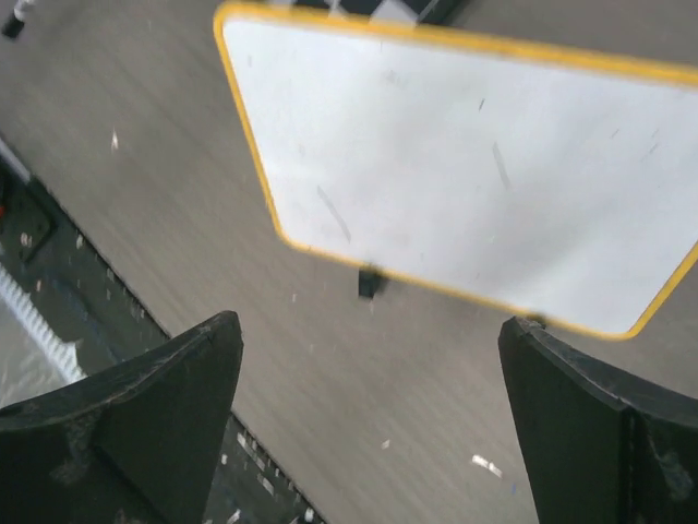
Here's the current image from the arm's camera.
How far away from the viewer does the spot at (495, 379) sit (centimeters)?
~39.2 centimeters

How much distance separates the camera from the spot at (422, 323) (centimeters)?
~41.3 centimeters

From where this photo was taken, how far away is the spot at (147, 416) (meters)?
~0.092 meters

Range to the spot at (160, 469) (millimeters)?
~97 millimeters

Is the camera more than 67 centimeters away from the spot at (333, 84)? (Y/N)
N

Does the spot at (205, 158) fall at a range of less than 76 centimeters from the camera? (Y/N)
Y

